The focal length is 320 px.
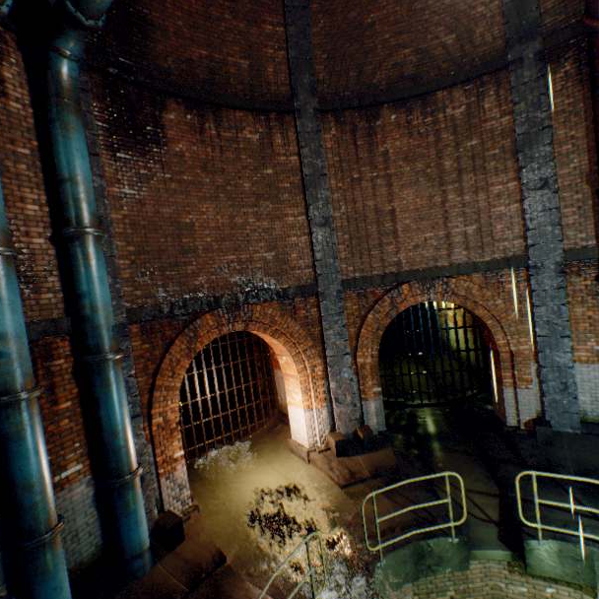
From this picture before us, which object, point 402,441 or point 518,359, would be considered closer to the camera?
point 518,359

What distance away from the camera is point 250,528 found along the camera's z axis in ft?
22.8

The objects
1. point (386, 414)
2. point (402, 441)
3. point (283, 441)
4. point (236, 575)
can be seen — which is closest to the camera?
point (236, 575)

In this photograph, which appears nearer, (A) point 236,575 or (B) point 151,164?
(A) point 236,575

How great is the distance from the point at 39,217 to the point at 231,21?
263 inches

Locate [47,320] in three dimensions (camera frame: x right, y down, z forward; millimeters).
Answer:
(-4074, 343, 5115)

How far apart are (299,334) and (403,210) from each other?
4.56 metres

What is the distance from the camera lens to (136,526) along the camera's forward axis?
5.54 metres

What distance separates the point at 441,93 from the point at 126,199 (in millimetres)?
8426

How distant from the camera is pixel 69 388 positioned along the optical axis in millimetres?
5395

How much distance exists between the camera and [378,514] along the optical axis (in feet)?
21.6

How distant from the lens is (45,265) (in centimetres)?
526

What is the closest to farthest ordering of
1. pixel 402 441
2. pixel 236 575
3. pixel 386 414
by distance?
pixel 236 575 → pixel 402 441 → pixel 386 414

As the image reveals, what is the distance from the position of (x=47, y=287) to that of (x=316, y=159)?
22.3 feet

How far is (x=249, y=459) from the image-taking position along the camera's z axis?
9809mm

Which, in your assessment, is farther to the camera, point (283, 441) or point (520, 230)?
point (283, 441)

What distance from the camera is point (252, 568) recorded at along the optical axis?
18.9 ft

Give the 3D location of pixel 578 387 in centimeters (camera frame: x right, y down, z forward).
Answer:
(689, 217, 776)

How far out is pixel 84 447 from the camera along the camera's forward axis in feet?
18.1

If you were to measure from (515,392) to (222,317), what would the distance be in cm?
803

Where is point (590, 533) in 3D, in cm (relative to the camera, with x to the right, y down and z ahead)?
(507, 408, 549)

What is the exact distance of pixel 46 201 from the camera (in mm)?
5359

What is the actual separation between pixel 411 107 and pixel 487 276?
5084 millimetres
